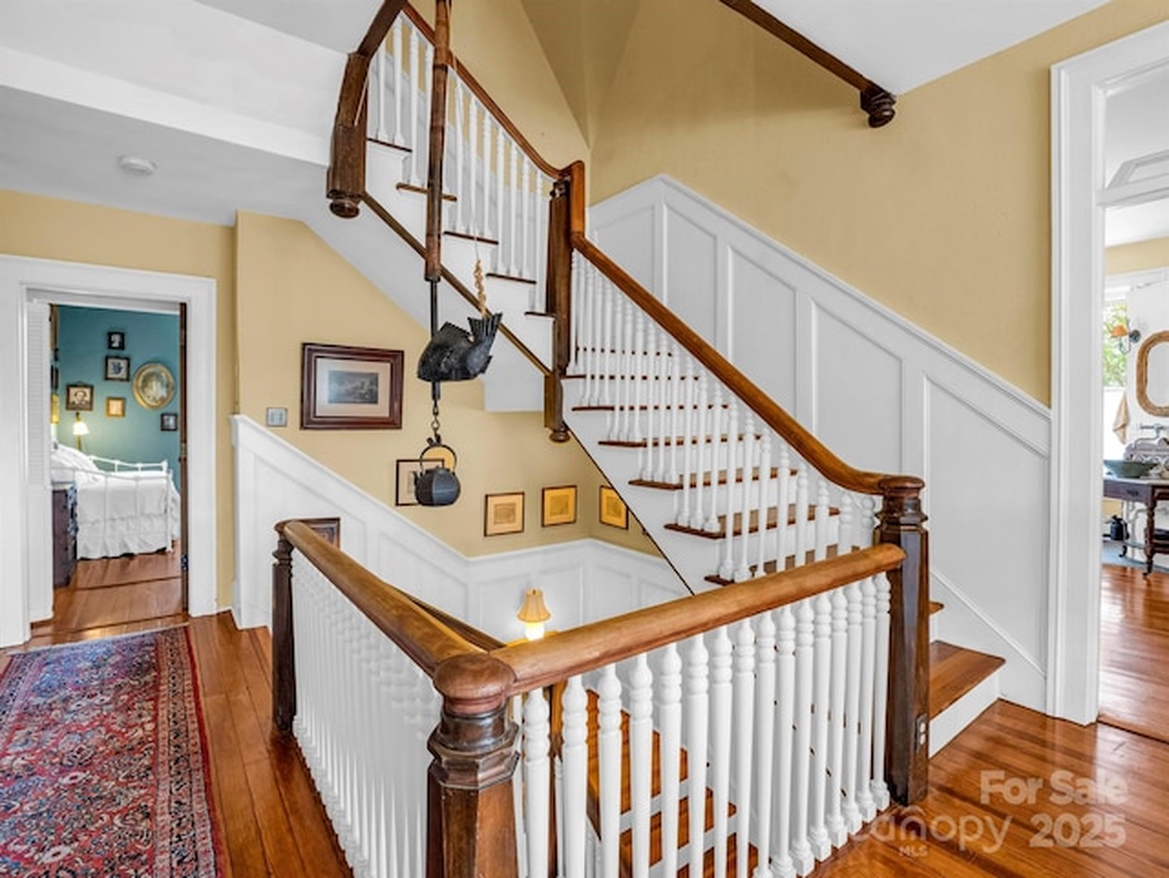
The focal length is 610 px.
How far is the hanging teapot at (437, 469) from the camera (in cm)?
240.6
